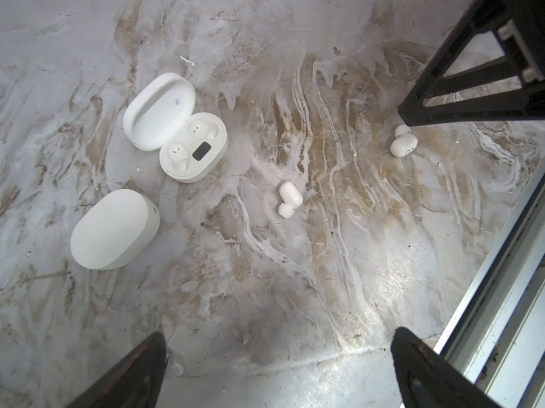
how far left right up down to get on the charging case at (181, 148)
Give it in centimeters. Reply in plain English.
7.5 centimeters to the left and 5.0 centimeters up in the gripper's frame.
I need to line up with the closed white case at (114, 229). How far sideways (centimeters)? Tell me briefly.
11.4 centimeters to the left, approximately.
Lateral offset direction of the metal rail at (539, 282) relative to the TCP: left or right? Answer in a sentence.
I'm going with right.
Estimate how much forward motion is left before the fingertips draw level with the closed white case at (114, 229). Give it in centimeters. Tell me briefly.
About 8.0 centimeters along the axis.
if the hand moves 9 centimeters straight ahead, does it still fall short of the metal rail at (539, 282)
no
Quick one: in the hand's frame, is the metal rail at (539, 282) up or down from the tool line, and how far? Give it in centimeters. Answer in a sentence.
The up/down move of the end effector in its own frame that lines it up with the metal rail at (539, 282) is 3.6 centimeters down.
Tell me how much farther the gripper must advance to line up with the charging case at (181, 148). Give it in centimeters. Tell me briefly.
Roughly 12.7 centimeters.
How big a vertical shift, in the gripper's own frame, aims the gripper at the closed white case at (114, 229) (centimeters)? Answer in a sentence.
Offset is 0.7 centimeters up.
